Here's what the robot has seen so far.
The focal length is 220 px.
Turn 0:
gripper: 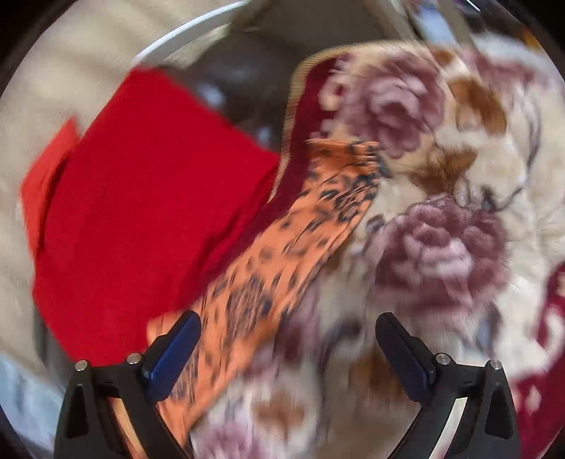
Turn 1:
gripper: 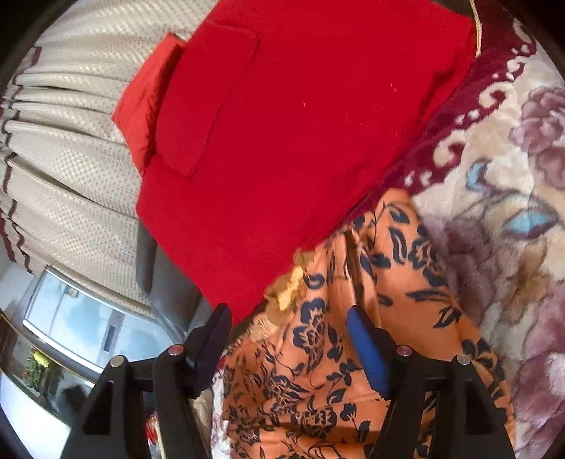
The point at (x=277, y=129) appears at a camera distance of 321 millimetres.
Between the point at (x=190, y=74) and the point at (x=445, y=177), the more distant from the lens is the point at (x=190, y=74).
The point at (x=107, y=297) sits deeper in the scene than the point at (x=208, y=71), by 692 millimetres.
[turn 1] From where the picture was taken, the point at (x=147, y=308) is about 1146 millimetres away.
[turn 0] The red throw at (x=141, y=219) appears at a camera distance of 400 millimetres.
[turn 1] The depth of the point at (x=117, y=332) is 936 millimetres.
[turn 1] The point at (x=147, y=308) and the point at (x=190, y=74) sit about 1319 millimetres from each other.
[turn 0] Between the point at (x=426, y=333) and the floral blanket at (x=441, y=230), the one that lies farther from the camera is the floral blanket at (x=441, y=230).
